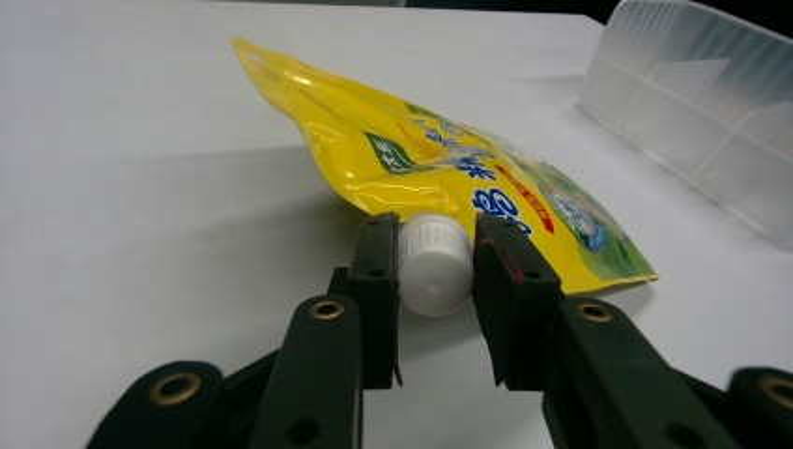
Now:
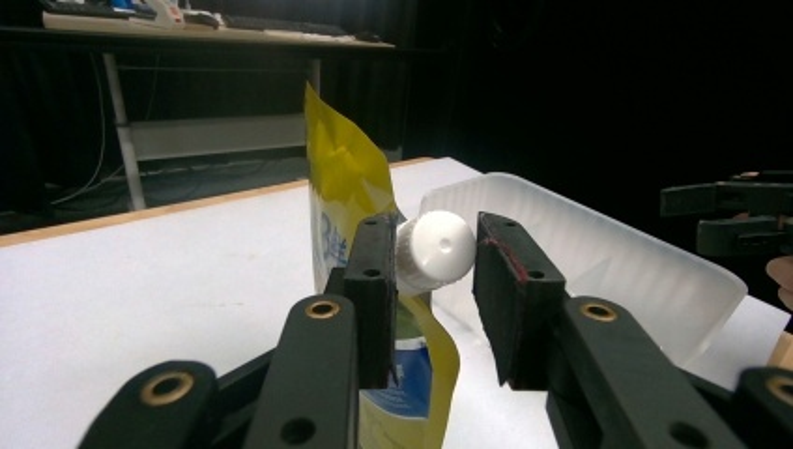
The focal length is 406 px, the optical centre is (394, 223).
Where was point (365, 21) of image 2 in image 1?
out of view
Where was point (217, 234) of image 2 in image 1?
[375, 29]
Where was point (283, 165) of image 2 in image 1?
hidden
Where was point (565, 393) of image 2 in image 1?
on the gripper
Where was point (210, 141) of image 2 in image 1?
out of view
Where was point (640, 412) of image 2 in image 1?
on the gripper
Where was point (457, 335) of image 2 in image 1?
[624, 149]
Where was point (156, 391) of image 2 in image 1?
on the gripper
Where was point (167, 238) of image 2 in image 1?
[329, 22]
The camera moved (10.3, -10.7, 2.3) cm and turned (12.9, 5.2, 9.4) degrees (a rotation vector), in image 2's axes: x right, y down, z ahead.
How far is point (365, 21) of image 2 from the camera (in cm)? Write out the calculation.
Same point in image 1: out of view, so can't triangulate
Depth by eye ≈ 160.0 cm
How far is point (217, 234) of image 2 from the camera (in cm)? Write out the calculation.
Same point in image 1: (375, 29)
Lens distortion: small
With the camera's turn undone = (375, 29) rotated by (-12.9, -5.2, -9.4) degrees = (318, 138)
Disparity in x = 318 - 217 = 101 px
Pixels from centre = 318 - 394 = -76 px
Depth = (focal length * move right - pixels from centre * move ahead) / disparity = (406 * 10.3 - (-76) * 2.3) / 101 = (4181.8 - (-174.8)) / 101 = 4356.6 / 101 = 43.1 cm
